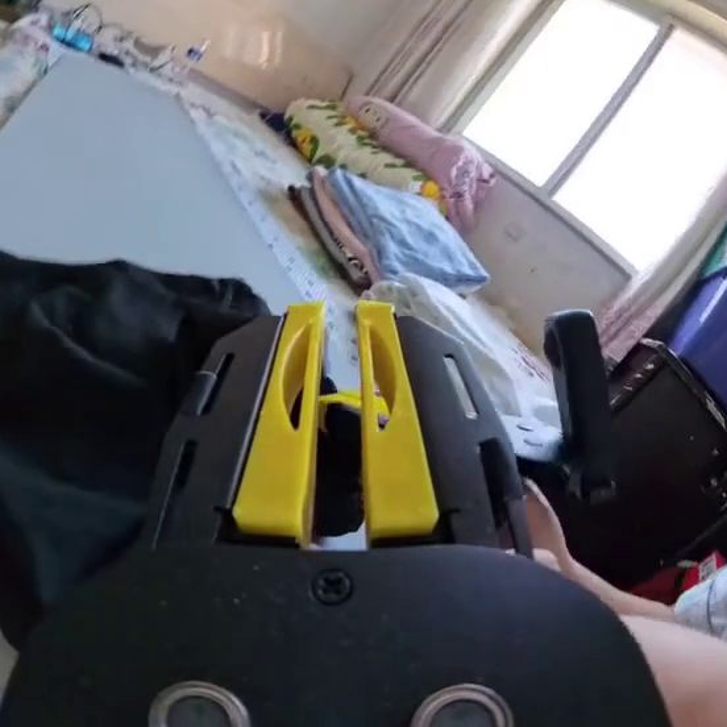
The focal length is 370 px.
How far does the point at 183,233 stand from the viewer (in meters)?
0.49

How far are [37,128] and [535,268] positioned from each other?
7.023ft

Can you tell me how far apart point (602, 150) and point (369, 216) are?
74.11 inches

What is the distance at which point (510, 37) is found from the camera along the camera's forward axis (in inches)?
70.26

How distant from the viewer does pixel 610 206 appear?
1.73m

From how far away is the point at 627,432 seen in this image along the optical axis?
108.3 centimetres

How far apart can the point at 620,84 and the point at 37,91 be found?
9.297 ft

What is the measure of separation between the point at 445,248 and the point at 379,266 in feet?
0.82

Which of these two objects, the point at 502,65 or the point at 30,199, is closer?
the point at 30,199

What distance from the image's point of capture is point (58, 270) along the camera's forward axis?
251 mm

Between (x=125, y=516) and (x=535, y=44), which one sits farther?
(x=535, y=44)

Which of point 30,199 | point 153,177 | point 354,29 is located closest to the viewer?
point 30,199

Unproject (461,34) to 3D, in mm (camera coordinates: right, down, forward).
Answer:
(701, -2121, 1750)

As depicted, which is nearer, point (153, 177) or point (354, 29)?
point (153, 177)

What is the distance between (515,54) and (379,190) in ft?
6.87

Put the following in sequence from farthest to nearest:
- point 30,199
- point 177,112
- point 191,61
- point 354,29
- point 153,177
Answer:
point 354,29 > point 191,61 > point 177,112 > point 153,177 > point 30,199

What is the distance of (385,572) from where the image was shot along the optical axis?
0.06m

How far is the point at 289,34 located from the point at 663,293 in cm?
272.6

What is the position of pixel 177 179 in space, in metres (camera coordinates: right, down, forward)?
(-0.369, -0.350, 0.604)

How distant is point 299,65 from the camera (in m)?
2.04

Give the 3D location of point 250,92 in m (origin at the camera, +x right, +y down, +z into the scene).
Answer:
(-0.766, -1.817, 1.982)

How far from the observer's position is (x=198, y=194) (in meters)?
0.62

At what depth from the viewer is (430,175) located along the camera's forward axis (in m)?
1.61
